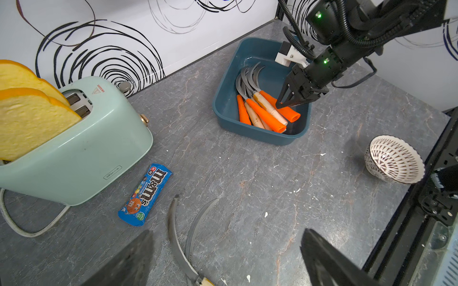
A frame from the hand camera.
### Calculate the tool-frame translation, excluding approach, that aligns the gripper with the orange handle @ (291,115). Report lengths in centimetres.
16.7cm to the right and 3.8cm down

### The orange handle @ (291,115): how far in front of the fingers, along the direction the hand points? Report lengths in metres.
0.339m

